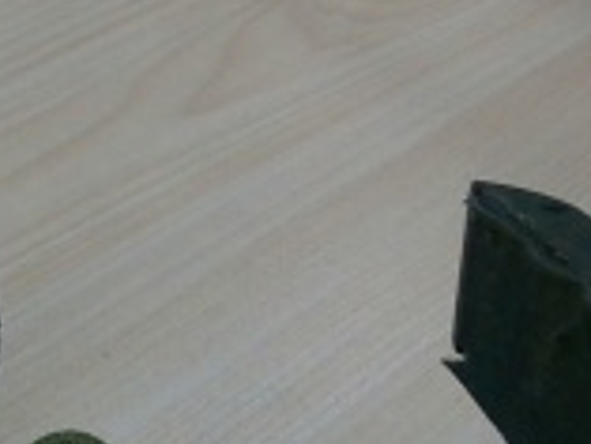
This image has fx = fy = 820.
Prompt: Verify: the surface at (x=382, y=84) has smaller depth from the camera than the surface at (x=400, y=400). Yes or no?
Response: No

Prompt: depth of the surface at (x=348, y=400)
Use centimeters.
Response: ~20.2 centimetres

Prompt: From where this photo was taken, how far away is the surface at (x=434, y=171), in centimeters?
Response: ~25.4 centimetres

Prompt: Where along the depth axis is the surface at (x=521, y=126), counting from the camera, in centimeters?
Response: ~27.1 centimetres

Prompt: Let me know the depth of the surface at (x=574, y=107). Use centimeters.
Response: ~27.9 centimetres

